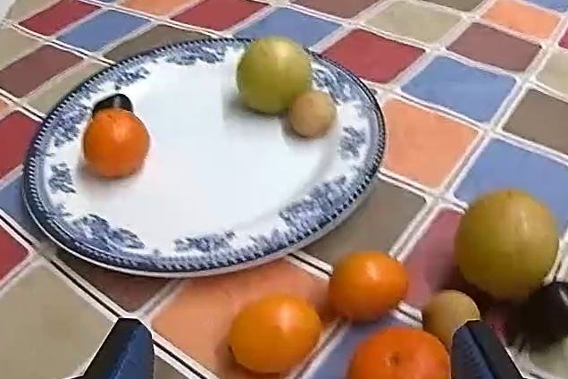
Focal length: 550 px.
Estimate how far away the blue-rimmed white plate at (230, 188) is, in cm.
32.6
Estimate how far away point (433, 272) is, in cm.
26.2
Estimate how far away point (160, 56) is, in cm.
39.5
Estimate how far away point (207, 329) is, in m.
0.241
